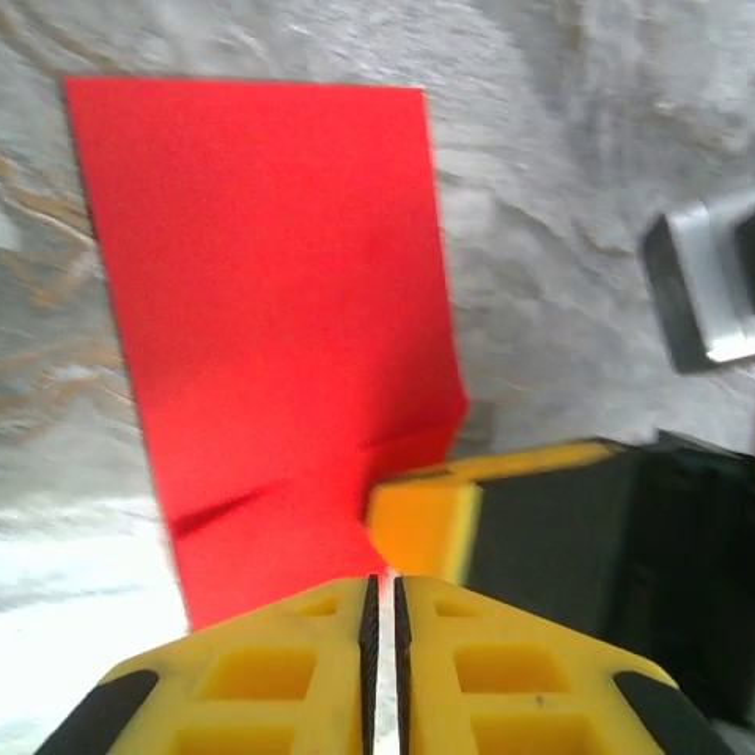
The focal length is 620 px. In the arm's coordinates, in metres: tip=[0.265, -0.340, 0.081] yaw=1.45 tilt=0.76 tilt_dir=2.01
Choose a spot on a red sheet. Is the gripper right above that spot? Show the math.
Red sheet: at (266, 227)
Spot straight below the gripper: (208, 511)
Error right in the image ≈ 0.016 m
Error up in the image ≈ 0.067 m
Image right, in the arm's axes = (cos(yaw), sin(yaw)) = (cos(1.45), sin(1.45)) = (0.121, 0.993)
Image up, in the arm's axes = (-sin(yaw), cos(yaw)) = (-0.993, 0.121)
Move = error right × image right + error up × image up = 0.016 × (0.121, 0.993) + 0.067 × (-0.993, 0.121) = (-0.065, 0.024) m
Goal = tip + move = (0.265, -0.340) + (-0.065, 0.024) = (0.200, -0.316) m
Distance to move = √((-0.065)² + 0.024²) = 0.069 m
Lined up (within 0.02 m)? 0.069 ≥ 0.02, so no
